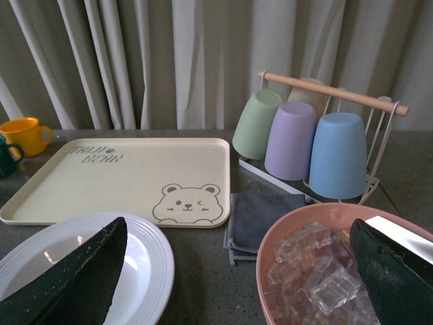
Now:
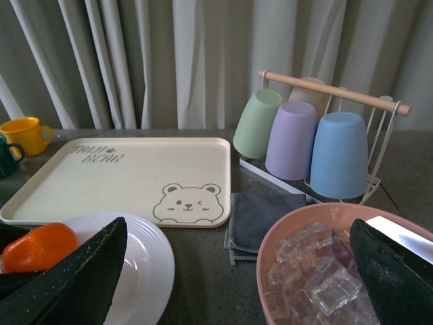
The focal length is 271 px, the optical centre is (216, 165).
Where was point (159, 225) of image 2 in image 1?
[158, 225]
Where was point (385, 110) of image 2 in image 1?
[383, 110]
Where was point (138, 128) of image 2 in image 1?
[137, 128]
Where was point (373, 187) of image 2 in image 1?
[372, 187]
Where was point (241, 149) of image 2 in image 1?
[240, 150]
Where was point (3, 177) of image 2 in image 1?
[2, 177]
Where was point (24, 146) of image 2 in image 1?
[24, 146]
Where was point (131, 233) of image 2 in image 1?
[131, 233]
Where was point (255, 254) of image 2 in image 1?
[254, 254]
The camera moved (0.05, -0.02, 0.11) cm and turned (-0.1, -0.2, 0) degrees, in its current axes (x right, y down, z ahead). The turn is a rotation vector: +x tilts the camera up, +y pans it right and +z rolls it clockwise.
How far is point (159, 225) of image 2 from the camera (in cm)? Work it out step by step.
Same point in image 1: (158, 225)
Lens distortion: small
Corrected for the turn = (158, 225) rotated by (0.1, 0.2, 0) degrees = (159, 224)
Disparity in y = 224 − 225 = -1 px, too small to triangulate
Estimated depth ≈ 41.1 cm
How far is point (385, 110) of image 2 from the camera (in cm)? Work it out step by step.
Same point in image 1: (383, 110)
Lens distortion: small
Corrected for the turn = (383, 110) rotated by (0.1, 0.2, 0) degrees = (384, 109)
Disparity in x = 384 − 385 = -1 px, too small to triangulate
Estimated depth ≈ 36.4 cm
